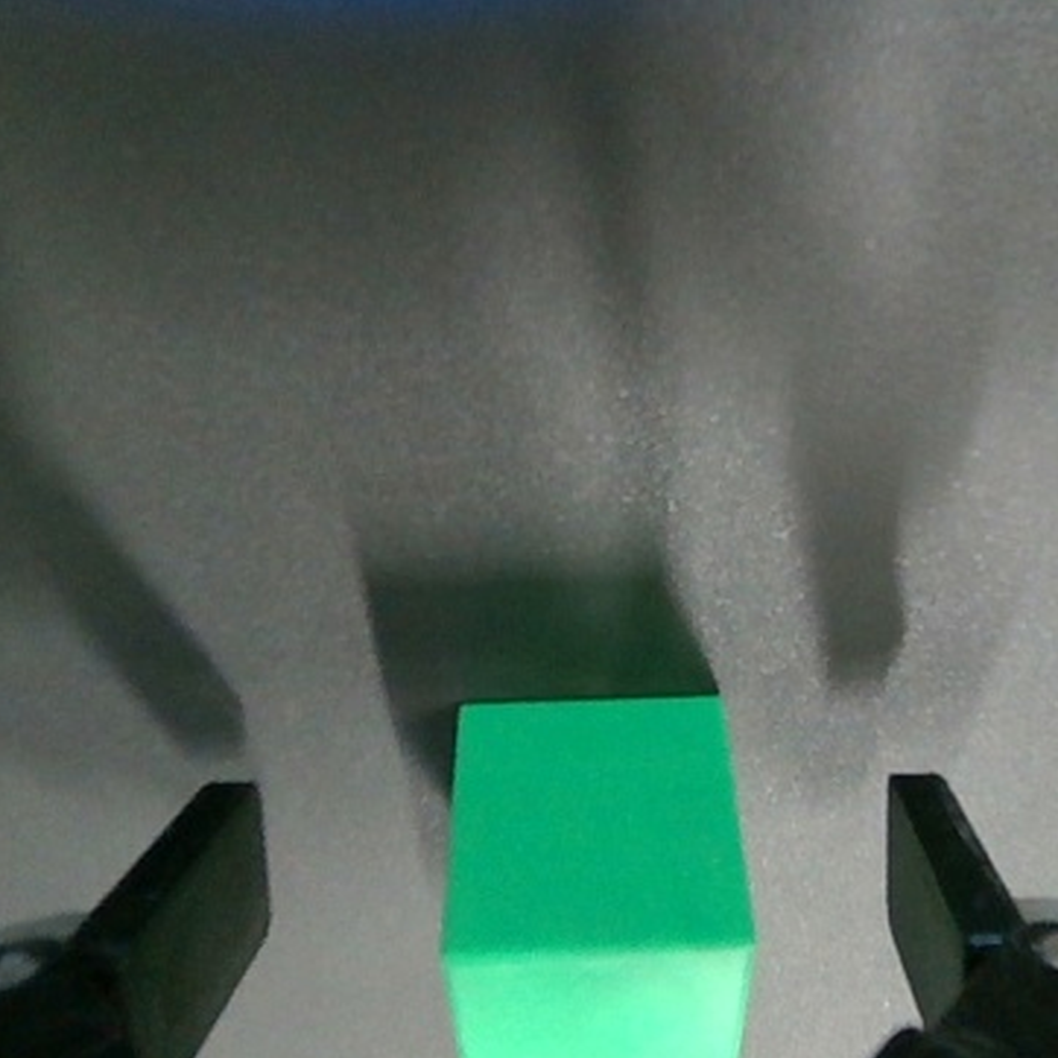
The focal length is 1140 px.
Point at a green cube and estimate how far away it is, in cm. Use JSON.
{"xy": [600, 913], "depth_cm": 12.6}
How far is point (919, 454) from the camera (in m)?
0.126
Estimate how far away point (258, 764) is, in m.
0.152
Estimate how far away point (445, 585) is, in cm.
13.4
